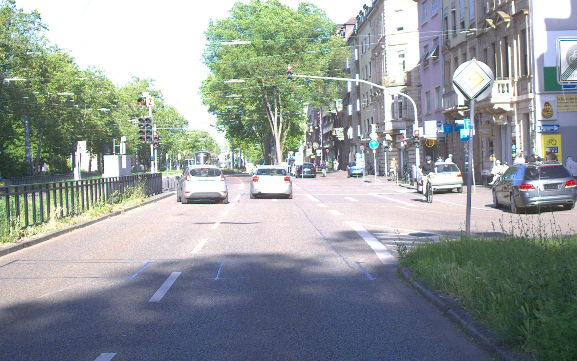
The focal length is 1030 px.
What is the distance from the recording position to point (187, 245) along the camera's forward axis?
1830cm

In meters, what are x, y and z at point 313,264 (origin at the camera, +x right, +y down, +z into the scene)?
(0.39, 1.28, 15.06)

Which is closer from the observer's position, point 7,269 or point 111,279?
point 111,279

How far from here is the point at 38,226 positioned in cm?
2012

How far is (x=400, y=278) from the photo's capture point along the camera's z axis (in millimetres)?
13429

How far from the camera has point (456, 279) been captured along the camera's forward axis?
11031mm

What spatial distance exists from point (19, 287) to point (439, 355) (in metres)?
6.06

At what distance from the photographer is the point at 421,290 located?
1200 cm

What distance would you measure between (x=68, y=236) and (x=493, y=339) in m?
13.6

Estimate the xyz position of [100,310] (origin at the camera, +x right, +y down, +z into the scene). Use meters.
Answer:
(-1.87, 1.33, 10.40)

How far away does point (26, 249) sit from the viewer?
17328mm

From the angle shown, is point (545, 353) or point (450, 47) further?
point (450, 47)

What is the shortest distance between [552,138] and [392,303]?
34.0m

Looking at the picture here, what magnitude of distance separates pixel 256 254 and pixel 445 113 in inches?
2037

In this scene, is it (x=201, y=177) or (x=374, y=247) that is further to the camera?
(x=201, y=177)

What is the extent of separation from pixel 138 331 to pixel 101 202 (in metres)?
19.6

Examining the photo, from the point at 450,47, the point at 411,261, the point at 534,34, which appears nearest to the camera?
the point at 411,261

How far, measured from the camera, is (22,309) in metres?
10.5

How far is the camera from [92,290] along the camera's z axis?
39.7ft

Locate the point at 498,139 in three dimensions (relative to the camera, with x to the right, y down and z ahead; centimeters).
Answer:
(1091, -191, 5302)

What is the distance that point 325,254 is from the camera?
54.6 feet

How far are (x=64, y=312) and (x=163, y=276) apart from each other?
331cm

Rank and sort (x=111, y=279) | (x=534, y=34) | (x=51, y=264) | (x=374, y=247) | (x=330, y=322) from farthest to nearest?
(x=534, y=34) → (x=374, y=247) → (x=51, y=264) → (x=111, y=279) → (x=330, y=322)
